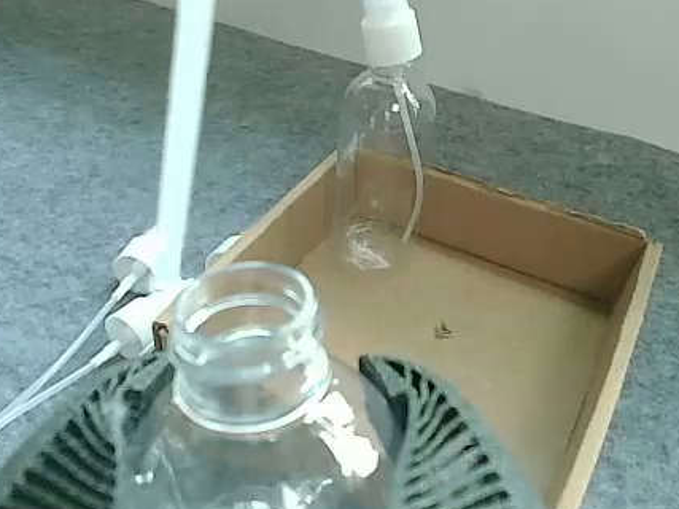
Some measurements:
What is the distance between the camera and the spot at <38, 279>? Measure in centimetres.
About 33.5 centimeters
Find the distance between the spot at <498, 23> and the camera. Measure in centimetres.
About 45.6 centimeters
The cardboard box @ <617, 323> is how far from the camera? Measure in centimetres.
About 29.1 centimeters
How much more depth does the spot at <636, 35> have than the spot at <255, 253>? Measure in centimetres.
About 11.4 centimeters
